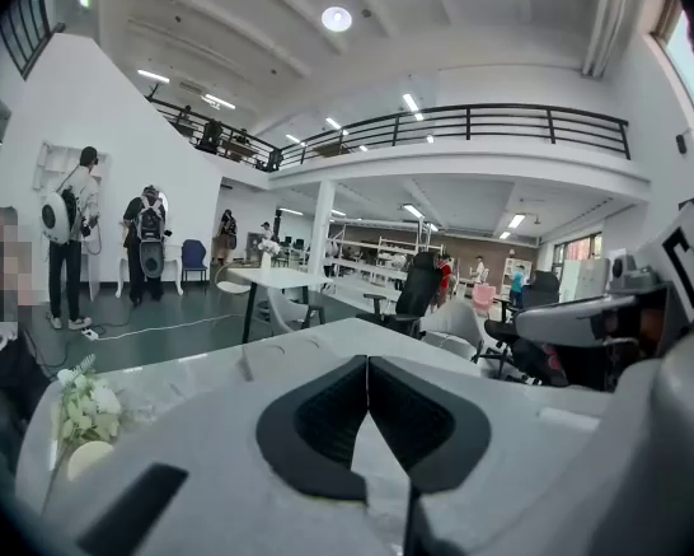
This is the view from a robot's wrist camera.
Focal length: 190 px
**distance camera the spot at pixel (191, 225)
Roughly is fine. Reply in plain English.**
The spot at pixel (191, 225) has a depth from the camera of 2.7 m.

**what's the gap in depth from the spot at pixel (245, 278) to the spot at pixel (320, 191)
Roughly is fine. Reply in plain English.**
The depth gap between the spot at pixel (245, 278) and the farther spot at pixel (320, 191) is 2.3 m.

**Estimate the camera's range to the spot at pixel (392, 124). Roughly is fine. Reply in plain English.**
The photo places the spot at pixel (392, 124) at a depth of 3.0 m.

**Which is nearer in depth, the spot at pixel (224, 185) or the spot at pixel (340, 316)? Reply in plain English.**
Of the spot at pixel (224, 185) and the spot at pixel (340, 316), the one in front from the camera's view is the spot at pixel (340, 316).

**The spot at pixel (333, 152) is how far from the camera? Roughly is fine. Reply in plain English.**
The spot at pixel (333, 152) sits 4.0 m from the camera.

